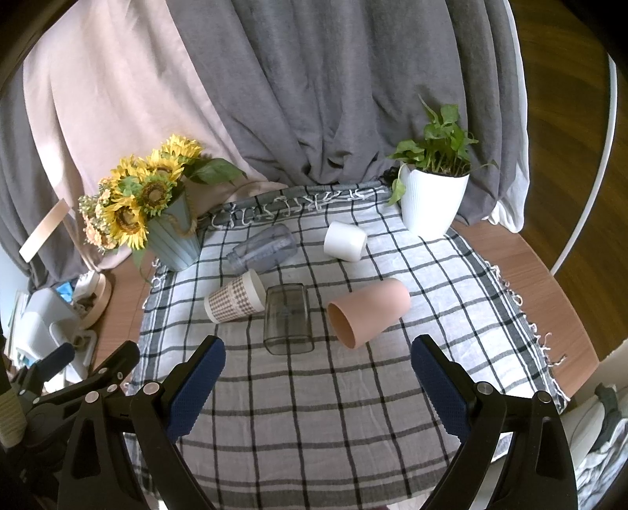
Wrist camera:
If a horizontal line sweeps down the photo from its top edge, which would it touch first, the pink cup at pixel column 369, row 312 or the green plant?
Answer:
the green plant
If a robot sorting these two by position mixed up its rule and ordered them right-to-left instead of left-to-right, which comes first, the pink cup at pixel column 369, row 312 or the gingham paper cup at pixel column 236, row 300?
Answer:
the pink cup
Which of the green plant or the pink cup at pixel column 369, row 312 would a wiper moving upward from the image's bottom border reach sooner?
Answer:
the pink cup
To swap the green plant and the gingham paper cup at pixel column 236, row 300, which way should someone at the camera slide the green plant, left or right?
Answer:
left
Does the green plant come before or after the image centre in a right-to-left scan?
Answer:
before
